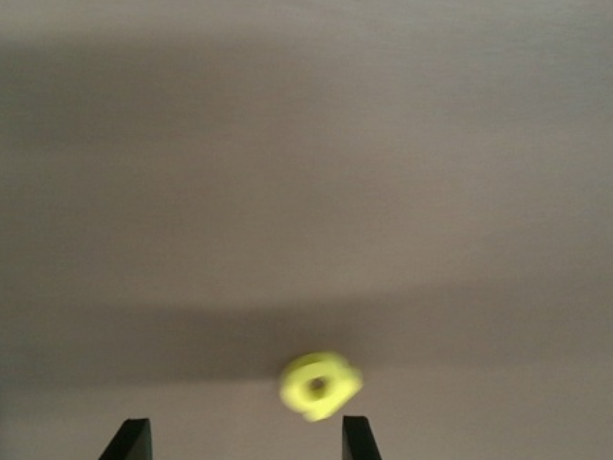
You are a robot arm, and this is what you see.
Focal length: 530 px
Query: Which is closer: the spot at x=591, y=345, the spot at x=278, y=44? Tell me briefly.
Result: The spot at x=278, y=44, by the look of it.
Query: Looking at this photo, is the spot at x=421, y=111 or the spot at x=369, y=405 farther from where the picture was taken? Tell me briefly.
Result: The spot at x=369, y=405, by depth.
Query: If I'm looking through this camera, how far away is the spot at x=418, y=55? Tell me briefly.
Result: Estimated at 17.8 cm.
